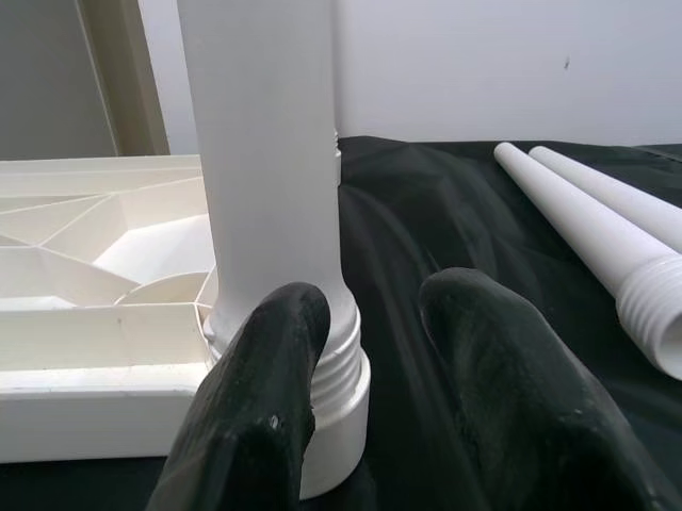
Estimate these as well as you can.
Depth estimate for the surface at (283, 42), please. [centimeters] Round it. 9 centimeters
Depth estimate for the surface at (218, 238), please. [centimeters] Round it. 11 centimeters
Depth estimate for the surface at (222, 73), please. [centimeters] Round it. 9 centimeters
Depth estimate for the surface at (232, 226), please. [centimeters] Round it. 11 centimeters
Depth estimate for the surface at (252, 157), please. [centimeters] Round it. 10 centimeters
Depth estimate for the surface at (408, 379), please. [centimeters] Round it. 20 centimeters
